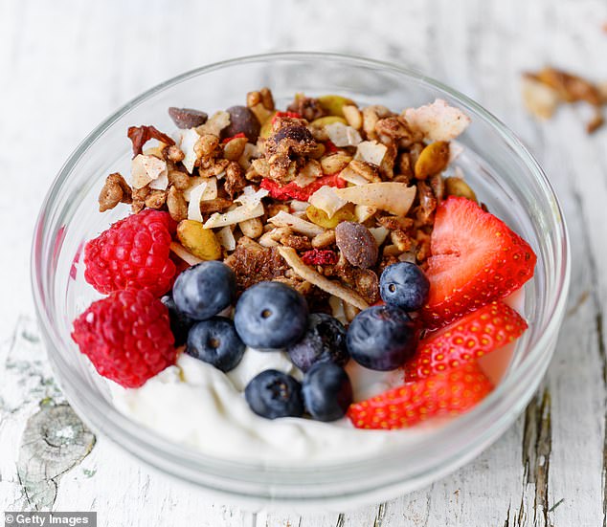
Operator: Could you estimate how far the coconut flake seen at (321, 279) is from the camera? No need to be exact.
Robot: It's about 27 centimeters away.
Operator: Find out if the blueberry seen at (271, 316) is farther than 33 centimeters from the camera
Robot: No.
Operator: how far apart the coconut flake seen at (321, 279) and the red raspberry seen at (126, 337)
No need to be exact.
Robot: roughly 5 centimeters
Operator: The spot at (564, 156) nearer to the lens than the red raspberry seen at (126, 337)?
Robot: No.
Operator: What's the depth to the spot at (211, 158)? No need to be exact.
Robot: Estimated at 29 centimeters.
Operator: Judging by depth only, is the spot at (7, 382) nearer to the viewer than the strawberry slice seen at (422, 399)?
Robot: No.
